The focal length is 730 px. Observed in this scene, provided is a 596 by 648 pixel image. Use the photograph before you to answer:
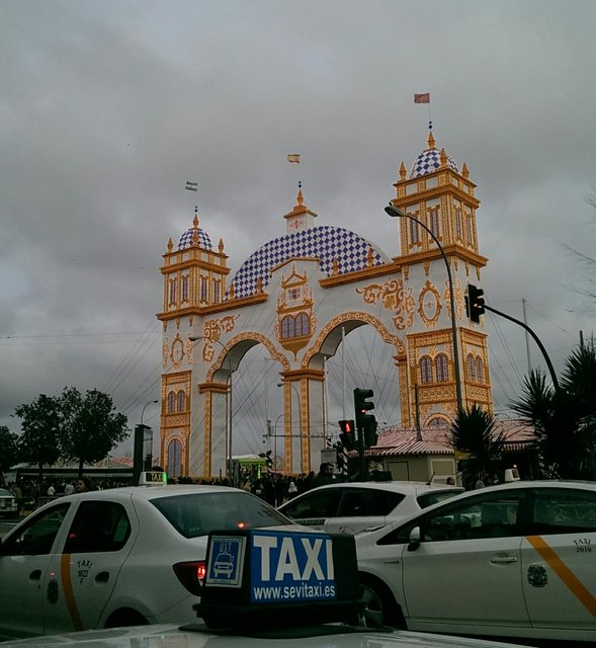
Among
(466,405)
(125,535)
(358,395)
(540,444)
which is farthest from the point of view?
(466,405)

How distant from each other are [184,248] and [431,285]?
17.7 metres

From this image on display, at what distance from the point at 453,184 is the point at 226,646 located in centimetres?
3316

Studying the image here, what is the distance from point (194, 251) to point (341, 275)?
11493 millimetres

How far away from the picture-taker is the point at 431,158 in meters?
34.7

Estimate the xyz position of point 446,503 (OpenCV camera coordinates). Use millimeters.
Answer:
(1385, 1672, 6777)

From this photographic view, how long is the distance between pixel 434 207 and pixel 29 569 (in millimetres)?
29786

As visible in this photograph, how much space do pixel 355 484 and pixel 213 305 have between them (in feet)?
111

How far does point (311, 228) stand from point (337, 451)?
1959 cm

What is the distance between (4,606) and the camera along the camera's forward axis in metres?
6.16

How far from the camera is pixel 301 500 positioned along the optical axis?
9.90m

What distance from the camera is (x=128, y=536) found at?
566 cm

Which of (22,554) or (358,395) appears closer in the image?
(22,554)

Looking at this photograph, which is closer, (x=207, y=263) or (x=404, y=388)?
(x=404, y=388)

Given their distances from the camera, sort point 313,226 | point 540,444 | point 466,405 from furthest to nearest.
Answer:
1. point 313,226
2. point 466,405
3. point 540,444

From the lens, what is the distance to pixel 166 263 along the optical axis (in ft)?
149

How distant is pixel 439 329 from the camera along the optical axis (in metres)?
32.5

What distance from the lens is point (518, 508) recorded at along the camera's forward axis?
639cm

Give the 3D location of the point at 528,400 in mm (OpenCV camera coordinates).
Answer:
(3949, 1308, 12461)

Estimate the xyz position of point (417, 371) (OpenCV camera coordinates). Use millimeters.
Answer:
(5366, 2114, 32719)

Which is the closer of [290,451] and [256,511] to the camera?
[256,511]

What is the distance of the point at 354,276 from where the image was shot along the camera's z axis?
36219 millimetres

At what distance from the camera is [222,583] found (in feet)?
8.52
